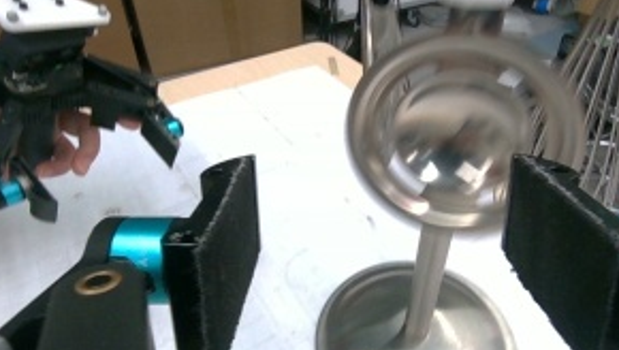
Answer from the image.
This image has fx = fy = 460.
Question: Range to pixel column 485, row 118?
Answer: It's roughly 21.7 cm from the lens.

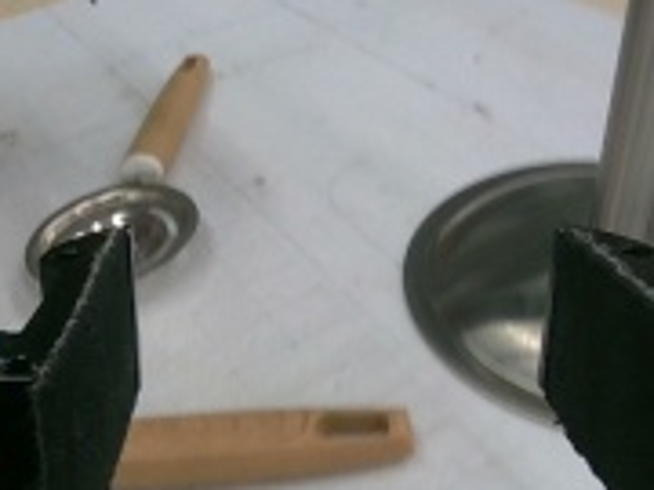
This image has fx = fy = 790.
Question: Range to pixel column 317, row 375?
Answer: It's roughly 27.2 cm from the lens.

